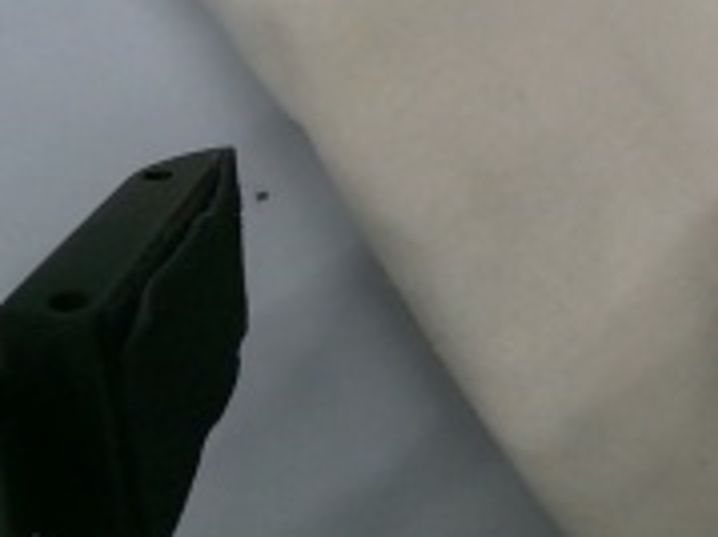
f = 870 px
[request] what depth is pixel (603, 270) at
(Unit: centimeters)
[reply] 9.8
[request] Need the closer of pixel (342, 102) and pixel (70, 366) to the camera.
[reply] pixel (70, 366)
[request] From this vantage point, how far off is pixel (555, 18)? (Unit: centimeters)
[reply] 11.1
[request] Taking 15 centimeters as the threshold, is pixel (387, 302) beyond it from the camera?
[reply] no
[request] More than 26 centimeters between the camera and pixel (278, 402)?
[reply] no
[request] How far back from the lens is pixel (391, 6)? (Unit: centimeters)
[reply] 12.3
